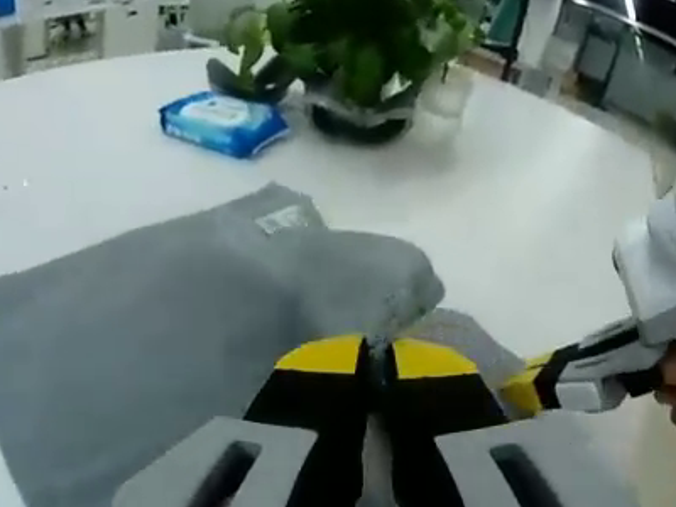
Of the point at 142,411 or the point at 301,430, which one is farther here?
the point at 142,411

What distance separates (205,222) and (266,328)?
13.6 cm

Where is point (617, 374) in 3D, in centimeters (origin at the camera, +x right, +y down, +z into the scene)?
(14.6, 7.5, 14.3)

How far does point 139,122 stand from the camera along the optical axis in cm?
46.6

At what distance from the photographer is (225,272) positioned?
0.290 metres

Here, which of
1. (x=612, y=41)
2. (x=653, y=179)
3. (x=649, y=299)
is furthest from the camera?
(x=612, y=41)

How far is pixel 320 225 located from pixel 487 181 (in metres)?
0.303

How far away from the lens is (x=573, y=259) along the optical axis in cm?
38.7

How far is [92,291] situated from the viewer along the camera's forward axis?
9.55 inches

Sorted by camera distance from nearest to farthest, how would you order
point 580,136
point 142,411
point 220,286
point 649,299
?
point 649,299
point 142,411
point 220,286
point 580,136

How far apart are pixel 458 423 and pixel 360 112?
45.0 cm

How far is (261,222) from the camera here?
34.3cm

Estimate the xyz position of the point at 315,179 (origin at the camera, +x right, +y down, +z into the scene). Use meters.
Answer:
(-0.028, -0.089, 0.429)

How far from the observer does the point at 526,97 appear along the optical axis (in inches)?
45.73

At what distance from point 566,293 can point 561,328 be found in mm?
61

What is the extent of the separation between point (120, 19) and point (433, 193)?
2477mm

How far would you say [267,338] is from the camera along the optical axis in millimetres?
250

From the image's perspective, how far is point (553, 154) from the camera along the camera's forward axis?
2.240ft

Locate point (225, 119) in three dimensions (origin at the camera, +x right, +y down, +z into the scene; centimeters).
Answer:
(-15.4, -17.3, 44.0)

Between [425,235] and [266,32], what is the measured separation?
363 mm

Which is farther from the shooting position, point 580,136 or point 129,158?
point 580,136

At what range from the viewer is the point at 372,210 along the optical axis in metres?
0.401

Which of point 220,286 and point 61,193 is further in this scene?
point 61,193
